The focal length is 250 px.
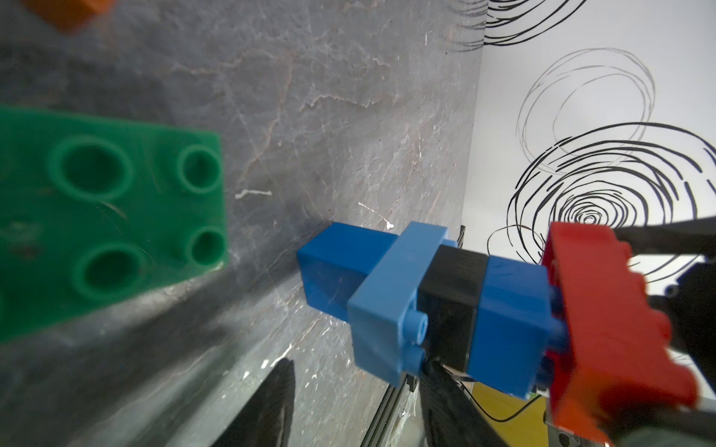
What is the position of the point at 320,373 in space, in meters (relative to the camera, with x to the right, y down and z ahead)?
(-0.021, 0.083, 0.151)

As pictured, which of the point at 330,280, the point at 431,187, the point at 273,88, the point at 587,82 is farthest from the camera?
the point at 587,82

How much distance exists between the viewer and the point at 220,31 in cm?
7.3

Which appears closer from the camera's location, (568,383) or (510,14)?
(568,383)

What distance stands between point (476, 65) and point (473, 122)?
10.1cm

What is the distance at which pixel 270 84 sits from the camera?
0.090 m

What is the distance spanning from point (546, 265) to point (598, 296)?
0.031m

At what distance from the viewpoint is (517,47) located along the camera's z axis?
0.474 m

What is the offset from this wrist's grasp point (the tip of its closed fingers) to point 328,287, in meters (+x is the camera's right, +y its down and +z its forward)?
(-0.012, -0.024, 0.019)

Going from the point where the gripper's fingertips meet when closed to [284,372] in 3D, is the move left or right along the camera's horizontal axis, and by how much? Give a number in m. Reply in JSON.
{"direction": "left", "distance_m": 0.024}

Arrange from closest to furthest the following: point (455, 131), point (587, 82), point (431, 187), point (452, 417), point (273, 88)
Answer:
point (452, 417) < point (273, 88) < point (431, 187) < point (455, 131) < point (587, 82)

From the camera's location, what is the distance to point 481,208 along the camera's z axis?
60.5cm

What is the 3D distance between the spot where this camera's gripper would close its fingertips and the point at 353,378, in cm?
11.7

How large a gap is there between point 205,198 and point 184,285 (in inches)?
1.35

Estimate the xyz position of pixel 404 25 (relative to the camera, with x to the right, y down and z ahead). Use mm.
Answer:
(34, -131, 173)

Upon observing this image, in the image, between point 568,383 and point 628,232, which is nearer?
point 568,383

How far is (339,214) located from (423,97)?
0.155 meters

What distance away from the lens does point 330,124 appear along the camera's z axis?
4.82 inches

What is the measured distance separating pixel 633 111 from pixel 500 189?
0.231m

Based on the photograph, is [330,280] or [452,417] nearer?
[452,417]

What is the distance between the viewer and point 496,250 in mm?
628

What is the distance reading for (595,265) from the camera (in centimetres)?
8.4

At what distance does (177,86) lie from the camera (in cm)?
6.6

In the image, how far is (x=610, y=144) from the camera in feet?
1.502

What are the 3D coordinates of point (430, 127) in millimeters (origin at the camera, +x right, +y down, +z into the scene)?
(79, -96, 262)

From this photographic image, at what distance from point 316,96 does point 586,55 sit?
577 millimetres

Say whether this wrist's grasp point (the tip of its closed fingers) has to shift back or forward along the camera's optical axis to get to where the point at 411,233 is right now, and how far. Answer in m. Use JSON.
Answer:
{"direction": "forward", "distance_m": 0.022}
